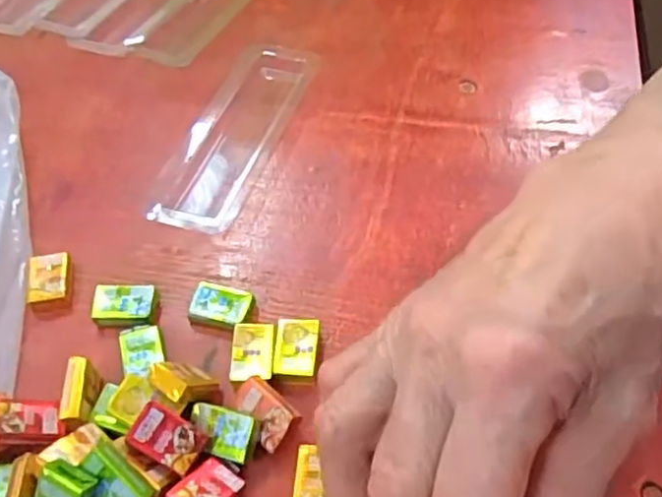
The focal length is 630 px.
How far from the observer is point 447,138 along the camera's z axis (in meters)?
0.333

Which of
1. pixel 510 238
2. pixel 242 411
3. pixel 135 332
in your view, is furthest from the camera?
pixel 135 332

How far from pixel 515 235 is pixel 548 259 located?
1.7cm

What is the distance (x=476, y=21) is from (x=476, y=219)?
161 millimetres

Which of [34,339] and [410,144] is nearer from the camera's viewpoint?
[34,339]

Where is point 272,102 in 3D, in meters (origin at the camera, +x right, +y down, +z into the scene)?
(-0.032, -0.080, 0.350)

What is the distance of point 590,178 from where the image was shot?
20.3 centimetres

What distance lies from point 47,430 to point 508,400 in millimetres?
168

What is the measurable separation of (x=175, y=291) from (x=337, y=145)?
0.118 m

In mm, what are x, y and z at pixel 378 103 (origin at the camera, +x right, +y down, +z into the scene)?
(26, -80, 351)

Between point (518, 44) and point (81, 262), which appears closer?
point (81, 262)

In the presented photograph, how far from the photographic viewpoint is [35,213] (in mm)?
308

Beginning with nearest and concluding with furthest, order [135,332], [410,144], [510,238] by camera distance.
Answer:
[510,238]
[135,332]
[410,144]

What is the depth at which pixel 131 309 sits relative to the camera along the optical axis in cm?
26.4

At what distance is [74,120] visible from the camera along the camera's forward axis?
1.162 feet

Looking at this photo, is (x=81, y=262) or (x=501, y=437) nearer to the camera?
(x=501, y=437)

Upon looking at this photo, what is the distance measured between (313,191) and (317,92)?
0.072m

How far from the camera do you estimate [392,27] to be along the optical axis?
0.393 metres

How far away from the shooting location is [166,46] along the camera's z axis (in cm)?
37.8

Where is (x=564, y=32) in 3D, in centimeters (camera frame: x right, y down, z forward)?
(14.0, -12.9, 38.6)

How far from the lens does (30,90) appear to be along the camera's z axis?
14.46 inches

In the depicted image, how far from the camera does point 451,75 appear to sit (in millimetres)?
366

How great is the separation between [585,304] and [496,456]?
46mm
